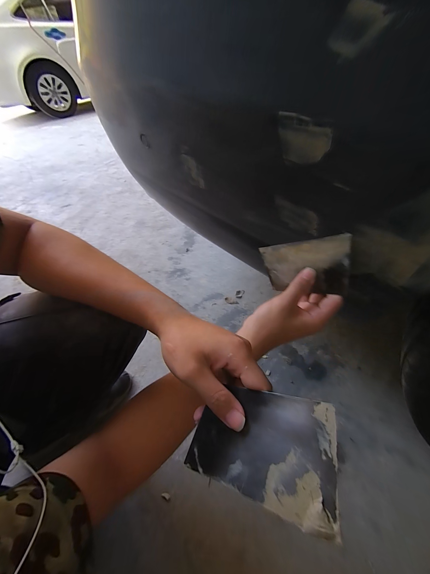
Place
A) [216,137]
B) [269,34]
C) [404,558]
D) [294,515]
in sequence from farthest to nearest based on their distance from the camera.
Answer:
1. [404,558]
2. [216,137]
3. [269,34]
4. [294,515]

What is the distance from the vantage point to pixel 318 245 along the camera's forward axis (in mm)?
263

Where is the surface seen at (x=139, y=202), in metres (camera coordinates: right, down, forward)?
(-0.443, -0.495, 1.284)

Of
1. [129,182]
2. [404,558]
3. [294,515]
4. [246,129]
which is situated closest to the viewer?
[294,515]

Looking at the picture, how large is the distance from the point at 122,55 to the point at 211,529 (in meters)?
0.779

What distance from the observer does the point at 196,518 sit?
42.3 cm

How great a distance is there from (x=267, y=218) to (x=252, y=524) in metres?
0.553

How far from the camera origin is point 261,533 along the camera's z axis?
1.329ft

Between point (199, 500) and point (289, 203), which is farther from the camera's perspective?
point (199, 500)

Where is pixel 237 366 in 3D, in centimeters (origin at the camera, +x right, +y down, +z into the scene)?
(2.0, 7.0, 19.6)

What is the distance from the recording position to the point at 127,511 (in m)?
0.431

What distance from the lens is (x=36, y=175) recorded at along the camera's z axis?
173.0 centimetres

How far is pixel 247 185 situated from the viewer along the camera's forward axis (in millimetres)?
265

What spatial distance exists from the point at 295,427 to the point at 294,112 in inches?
10.19

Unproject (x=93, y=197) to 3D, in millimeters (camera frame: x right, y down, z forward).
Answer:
(-763, -563, 1381)

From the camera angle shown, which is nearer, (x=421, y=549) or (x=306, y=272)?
(x=306, y=272)

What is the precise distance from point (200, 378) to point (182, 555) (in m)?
0.445

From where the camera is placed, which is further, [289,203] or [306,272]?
[306,272]

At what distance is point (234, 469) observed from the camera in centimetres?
17.8

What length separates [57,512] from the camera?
7.52 inches

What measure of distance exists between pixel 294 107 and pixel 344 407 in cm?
59.4

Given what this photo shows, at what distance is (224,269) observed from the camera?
2.815 feet

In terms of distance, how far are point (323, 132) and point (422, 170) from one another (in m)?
0.080
